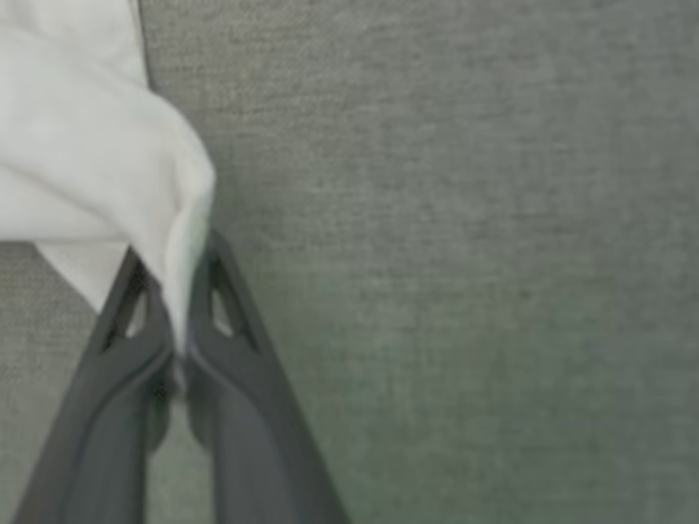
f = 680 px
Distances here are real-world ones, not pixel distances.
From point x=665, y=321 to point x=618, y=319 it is 0.3 in.
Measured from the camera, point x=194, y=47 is 5.1 in away.
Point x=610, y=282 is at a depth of 5.2 in.
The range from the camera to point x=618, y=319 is 5.2 in.
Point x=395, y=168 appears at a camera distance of 5.1 in.
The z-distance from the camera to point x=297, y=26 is 5.1 in.
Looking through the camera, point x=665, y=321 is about 5.2 in away.
